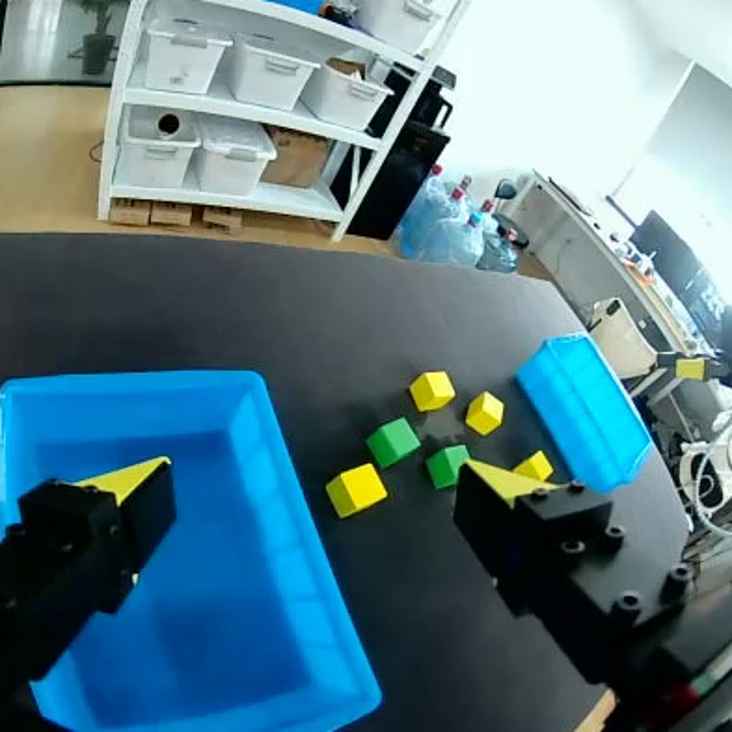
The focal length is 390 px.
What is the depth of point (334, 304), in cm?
44.2
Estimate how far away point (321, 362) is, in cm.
37.8
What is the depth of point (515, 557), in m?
0.07
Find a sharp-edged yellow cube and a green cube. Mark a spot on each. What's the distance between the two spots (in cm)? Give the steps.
Sharp-edged yellow cube: pixel (485, 416), depth ≈ 38.5 cm
Green cube: pixel (393, 440), depth ≈ 31.3 cm
Offset across the image ≈ 11.7 cm
Depth offset = 38.5 - 31.3 = 7.2 cm
Total distance = sqrt(offset across the image^2 + depth offset^2) = sqrt(11.7^2 + 7.2^2) = 13.7 cm
